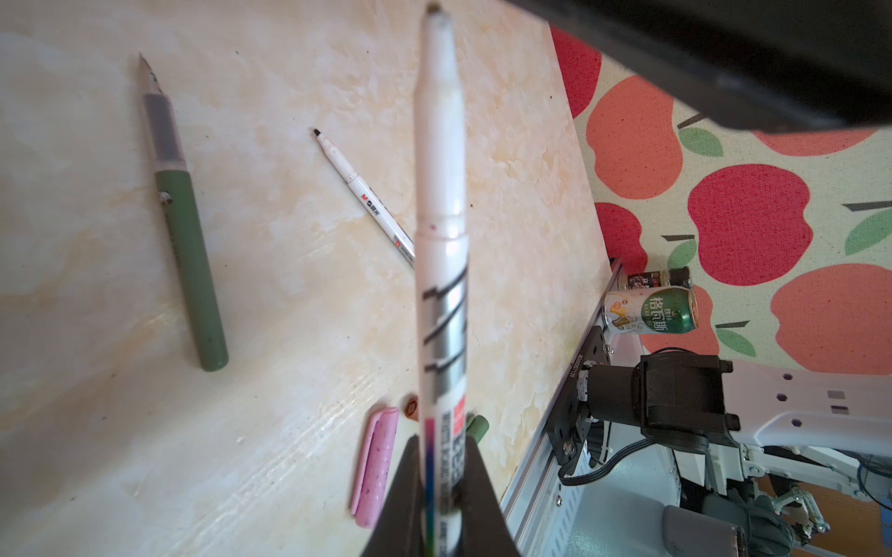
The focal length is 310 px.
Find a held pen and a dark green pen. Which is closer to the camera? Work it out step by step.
Held pen: at (442, 242), depth ≈ 5.4 cm
Dark green pen: at (186, 251), depth ≈ 13.1 cm
Compare the depths: 5.4 < 13.1
Answer: held pen
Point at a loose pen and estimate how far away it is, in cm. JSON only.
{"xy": [367, 197], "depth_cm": 19.8}
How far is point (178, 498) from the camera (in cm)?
12.6
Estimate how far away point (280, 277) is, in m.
0.164
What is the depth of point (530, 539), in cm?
29.5
